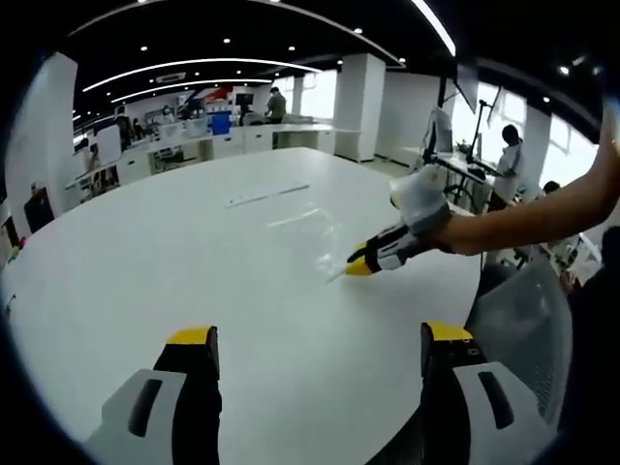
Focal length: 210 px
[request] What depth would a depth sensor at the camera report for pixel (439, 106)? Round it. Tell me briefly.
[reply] Somewhere near 73 cm.
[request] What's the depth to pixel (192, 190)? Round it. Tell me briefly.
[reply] Roughly 61 cm from the viewpoint.
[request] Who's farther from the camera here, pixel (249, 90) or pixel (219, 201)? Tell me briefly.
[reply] That's pixel (249, 90).
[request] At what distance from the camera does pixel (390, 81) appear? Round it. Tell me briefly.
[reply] Around 395 cm.
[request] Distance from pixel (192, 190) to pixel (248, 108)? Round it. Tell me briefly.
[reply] 492 cm
